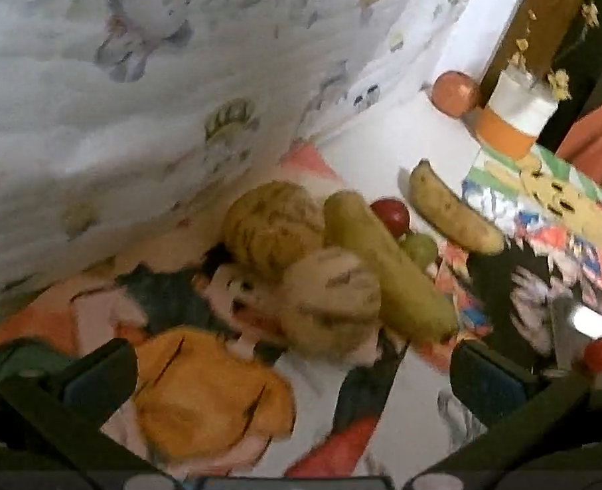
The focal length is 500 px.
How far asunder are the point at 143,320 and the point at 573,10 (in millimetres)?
649

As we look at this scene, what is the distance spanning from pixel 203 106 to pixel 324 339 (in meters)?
0.115

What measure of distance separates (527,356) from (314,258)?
0.590 ft

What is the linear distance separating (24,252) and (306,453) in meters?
0.139

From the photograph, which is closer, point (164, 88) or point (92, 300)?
point (164, 88)

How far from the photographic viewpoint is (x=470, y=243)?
0.365 metres

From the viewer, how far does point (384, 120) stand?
1.684ft

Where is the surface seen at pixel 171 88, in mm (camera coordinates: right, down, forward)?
(-46, -56, 165)

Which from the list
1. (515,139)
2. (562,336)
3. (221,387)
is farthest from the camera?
(515,139)

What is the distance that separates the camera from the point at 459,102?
1.965 feet

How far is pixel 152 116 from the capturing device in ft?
0.543

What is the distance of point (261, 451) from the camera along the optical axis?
0.193 meters

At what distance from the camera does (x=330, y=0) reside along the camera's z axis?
0.722 feet

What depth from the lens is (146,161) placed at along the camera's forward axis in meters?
0.175

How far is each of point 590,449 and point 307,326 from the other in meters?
0.164

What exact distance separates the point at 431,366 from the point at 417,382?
0.017 m

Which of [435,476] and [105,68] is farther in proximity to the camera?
[105,68]

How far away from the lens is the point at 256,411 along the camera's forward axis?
0.675ft

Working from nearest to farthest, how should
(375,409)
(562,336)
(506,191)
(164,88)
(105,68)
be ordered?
(105,68) → (164,88) → (375,409) → (562,336) → (506,191)

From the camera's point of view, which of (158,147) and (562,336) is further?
(562,336)

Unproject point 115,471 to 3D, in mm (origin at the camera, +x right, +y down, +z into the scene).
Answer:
(-27, 33, 62)

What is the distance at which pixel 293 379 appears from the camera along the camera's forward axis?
8.97 inches

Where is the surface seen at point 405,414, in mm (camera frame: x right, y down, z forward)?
(52, 84, 231)
